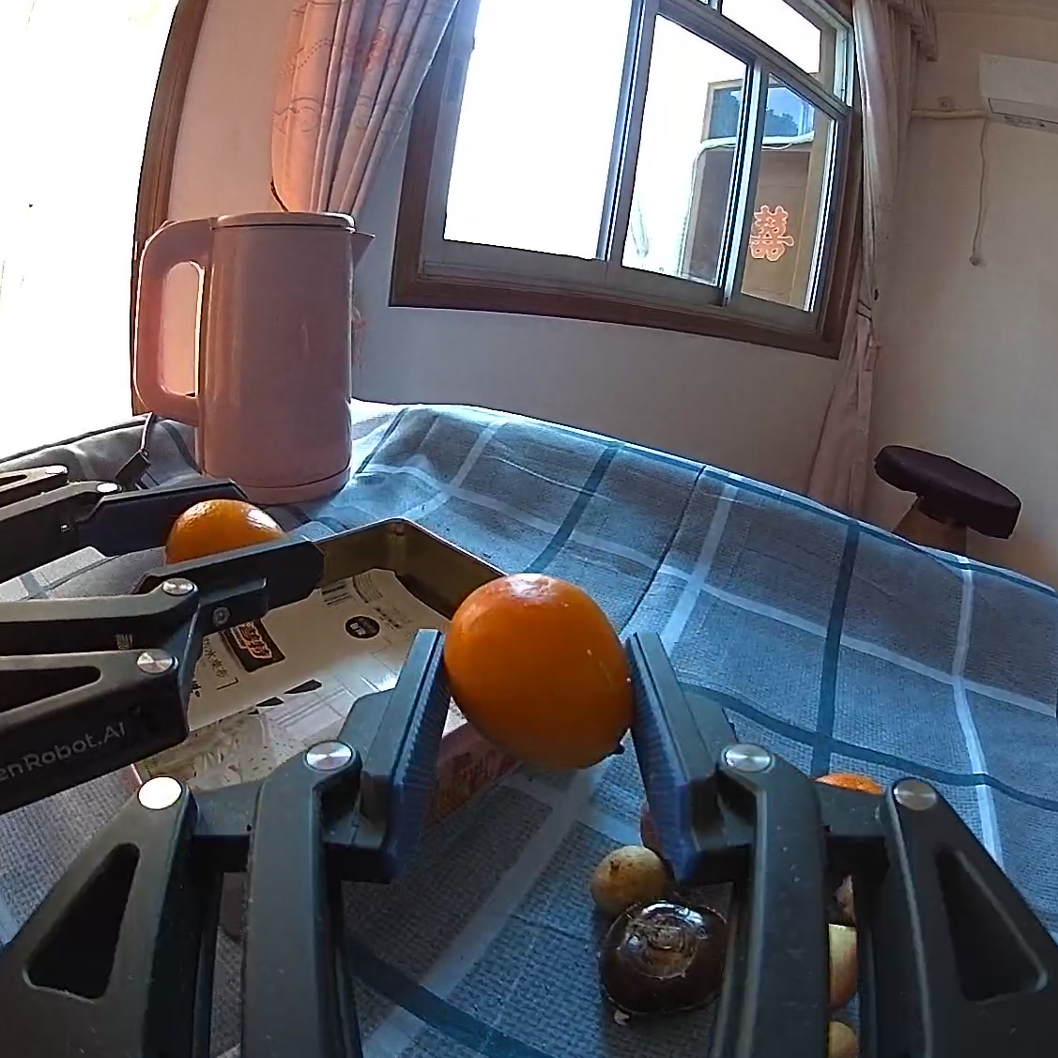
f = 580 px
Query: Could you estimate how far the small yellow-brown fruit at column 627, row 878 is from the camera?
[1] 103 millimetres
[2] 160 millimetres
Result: 2
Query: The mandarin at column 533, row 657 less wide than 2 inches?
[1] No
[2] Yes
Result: 2
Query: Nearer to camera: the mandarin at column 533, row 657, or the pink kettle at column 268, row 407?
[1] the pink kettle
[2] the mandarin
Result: 2
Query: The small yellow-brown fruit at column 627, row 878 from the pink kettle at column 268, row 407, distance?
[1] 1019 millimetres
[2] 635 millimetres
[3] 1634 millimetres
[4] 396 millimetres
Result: 4
